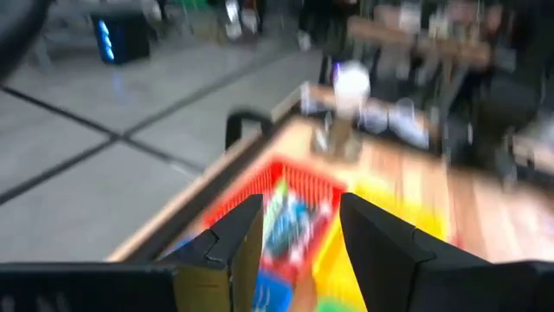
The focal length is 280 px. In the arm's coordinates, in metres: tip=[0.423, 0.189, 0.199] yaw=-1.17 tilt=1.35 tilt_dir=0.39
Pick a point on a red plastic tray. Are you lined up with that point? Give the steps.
Red plastic tray: at (314, 186)
Where the gripper would land if it went straight down: below the image
Offset right in the image ≈ 0.044 m
Offset up in the image ≈ 0.219 m
Image right, in the arm's axes = (cos(yaw), sin(yaw)) = (cos(-1.17), sin(-1.17)) = (0.390, -0.921)
Image up, in the arm's axes = (-sin(yaw), cos(yaw)) = (0.921, 0.390)
Move = offset right · image right + offset up · image up = 0.044 · (0.390, -0.921) + 0.219 · (0.921, 0.390) = (0.219, 0.045) m
New position = tip + move = (0.423, 0.189) + (0.219, 0.045) = (0.642, 0.234) m
Length of the move = √(0.219² + 0.045²) = 0.224 m
Lined up (within 0.02 m)? 0.224 ≥ 0.02, so no
